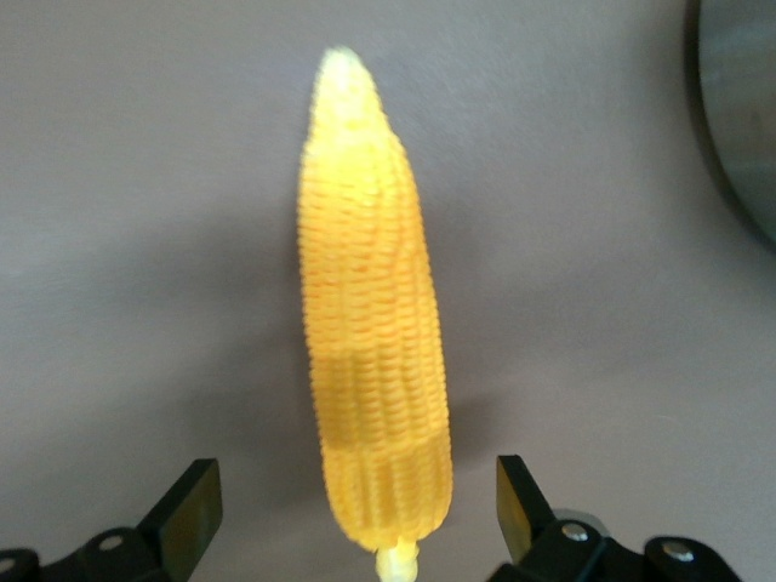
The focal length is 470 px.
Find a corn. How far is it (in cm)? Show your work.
Position in the image: (370, 351)
Edge pixels: (303, 322), (437, 307)
Span in pixels = √((437 - 303)² + (322 - 307)²) = 135 px
Actual span ≈ 4.8 cm
Depth = focal length × actual span / span in pixels = 470 × 4.8 / 135 = 16.7 cm
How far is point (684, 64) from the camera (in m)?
0.178
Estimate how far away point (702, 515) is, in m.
0.230
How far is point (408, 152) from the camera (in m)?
0.179
